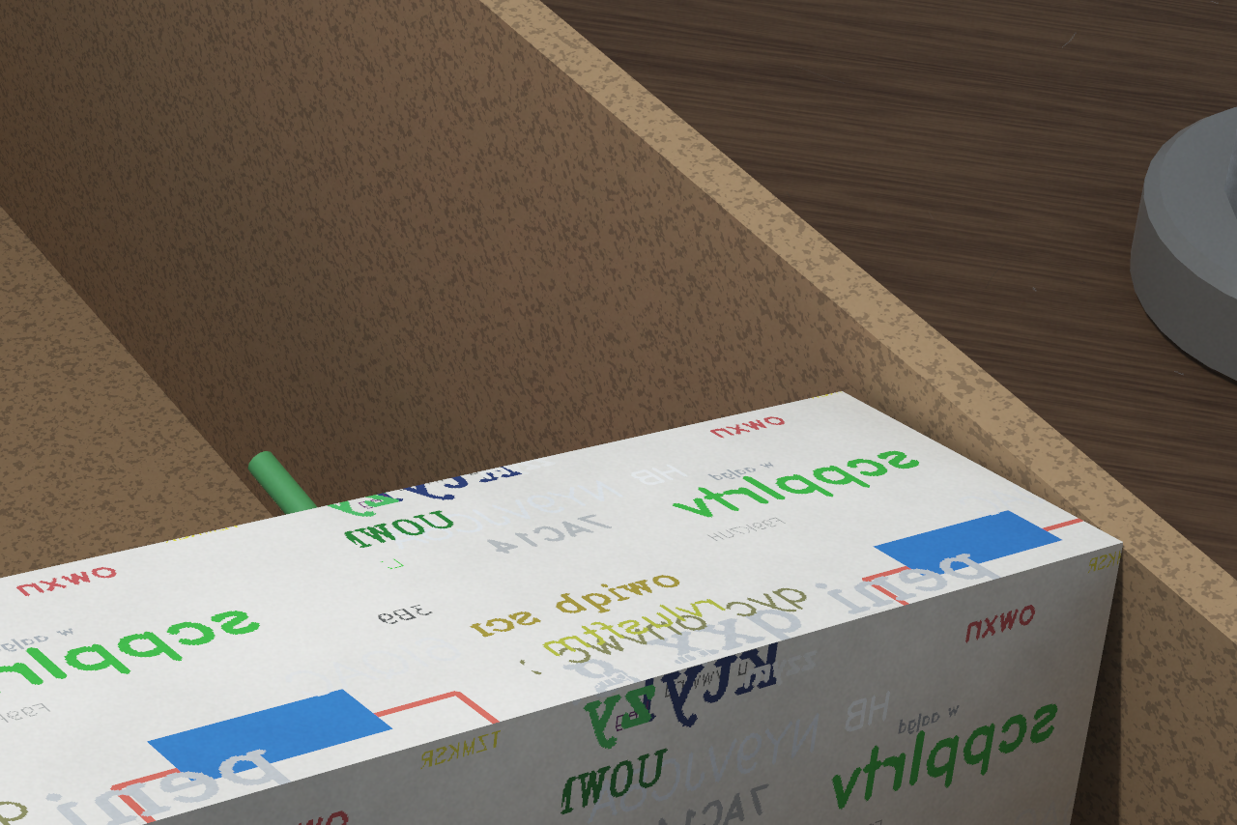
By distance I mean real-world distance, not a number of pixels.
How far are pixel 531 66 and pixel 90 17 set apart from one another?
226mm

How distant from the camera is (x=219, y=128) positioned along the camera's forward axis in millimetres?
702

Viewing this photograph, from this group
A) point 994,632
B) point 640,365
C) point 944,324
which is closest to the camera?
point 994,632

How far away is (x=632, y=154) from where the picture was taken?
53.9 cm

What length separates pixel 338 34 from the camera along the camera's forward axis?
626mm

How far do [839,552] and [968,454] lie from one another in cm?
5.0

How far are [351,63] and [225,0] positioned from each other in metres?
0.06

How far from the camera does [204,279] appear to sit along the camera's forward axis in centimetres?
74.8

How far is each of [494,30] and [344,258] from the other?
11.5 cm

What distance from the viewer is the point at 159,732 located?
369 mm

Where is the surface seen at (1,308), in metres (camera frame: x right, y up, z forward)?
(-0.178, 0.030, 0.831)

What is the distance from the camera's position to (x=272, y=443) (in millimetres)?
750

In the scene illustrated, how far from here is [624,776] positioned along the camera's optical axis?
401 mm

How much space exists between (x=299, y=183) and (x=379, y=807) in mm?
322

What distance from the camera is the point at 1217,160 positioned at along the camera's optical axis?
0.85 metres

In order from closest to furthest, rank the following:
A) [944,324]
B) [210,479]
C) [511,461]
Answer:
[511,461], [210,479], [944,324]

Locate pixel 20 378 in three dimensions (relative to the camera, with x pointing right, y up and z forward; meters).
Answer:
(-0.168, 0.010, 0.808)

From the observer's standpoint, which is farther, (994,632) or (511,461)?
(511,461)

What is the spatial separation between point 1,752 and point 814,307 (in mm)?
192

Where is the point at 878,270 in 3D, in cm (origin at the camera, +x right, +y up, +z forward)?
(7.8, 4.3, 86.4)

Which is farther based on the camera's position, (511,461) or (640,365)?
(511,461)

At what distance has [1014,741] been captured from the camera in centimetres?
45.6
